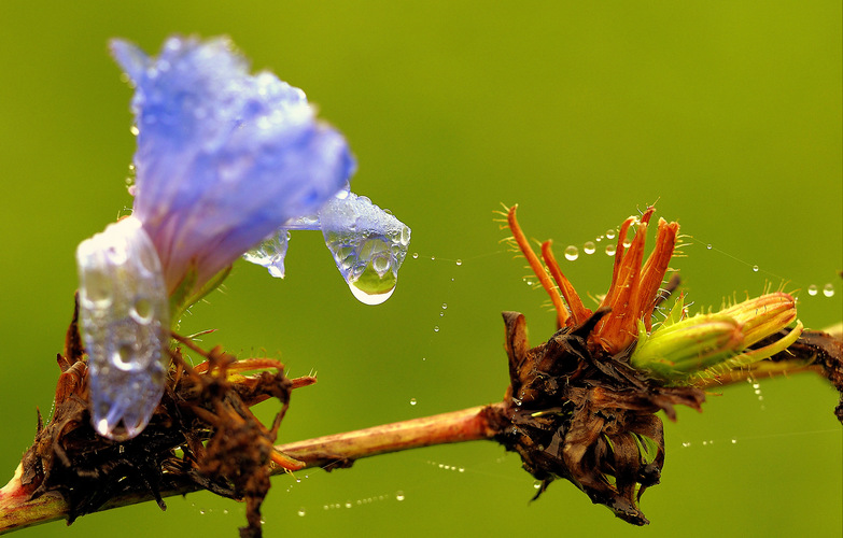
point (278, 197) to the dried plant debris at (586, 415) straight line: 2.6 cm
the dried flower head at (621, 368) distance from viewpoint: 8.9 cm
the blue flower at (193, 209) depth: 7.9 cm
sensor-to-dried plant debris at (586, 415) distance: 8.8 cm
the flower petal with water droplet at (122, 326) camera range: 7.7 cm
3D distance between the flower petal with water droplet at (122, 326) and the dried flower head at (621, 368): 3.3 cm
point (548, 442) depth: 9.0 cm
